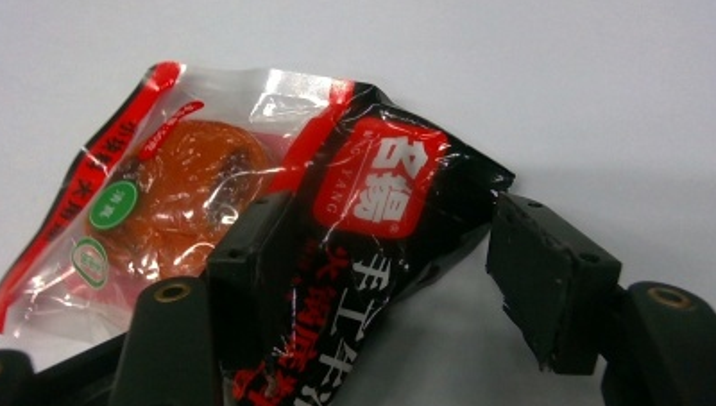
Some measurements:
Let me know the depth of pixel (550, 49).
14.5cm
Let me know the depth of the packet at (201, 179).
12.2cm
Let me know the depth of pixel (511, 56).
14.7cm
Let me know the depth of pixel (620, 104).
12.8cm
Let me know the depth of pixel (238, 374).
9.5cm
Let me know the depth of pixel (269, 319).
7.4cm
